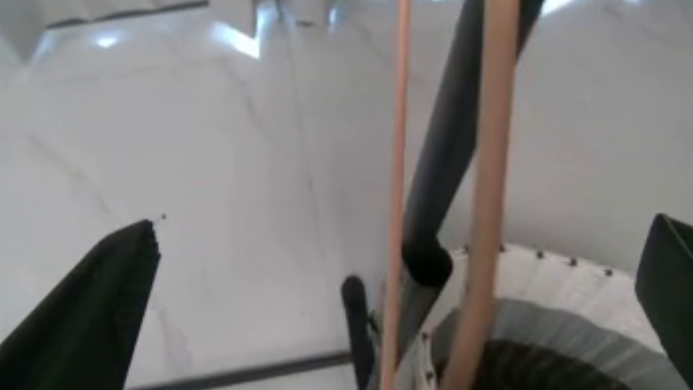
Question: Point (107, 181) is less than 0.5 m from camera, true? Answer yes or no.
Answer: No

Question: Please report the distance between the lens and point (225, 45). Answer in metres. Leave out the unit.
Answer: 1.28

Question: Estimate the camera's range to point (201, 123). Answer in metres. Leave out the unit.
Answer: 1.22

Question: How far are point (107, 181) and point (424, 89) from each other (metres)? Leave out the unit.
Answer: 0.61

